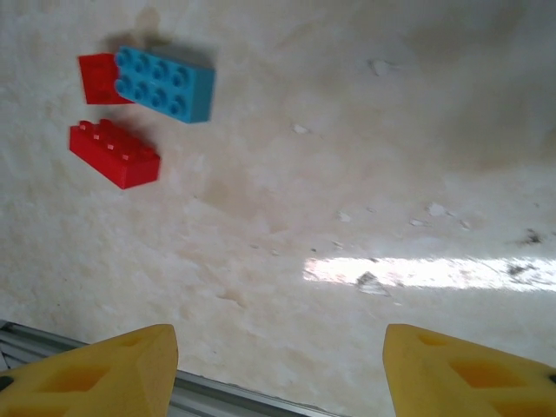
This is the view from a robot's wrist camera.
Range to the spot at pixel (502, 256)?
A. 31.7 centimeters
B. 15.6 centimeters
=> B. 15.6 centimeters
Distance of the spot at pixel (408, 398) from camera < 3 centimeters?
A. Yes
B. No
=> B. No
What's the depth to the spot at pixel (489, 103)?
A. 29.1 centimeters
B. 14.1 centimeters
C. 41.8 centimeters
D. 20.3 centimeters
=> B. 14.1 centimeters
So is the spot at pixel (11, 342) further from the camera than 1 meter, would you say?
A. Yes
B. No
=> B. No
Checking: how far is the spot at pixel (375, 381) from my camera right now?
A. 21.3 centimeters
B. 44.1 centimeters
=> A. 21.3 centimeters
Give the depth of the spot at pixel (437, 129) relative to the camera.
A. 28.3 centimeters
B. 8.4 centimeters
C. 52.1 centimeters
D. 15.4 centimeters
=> D. 15.4 centimeters
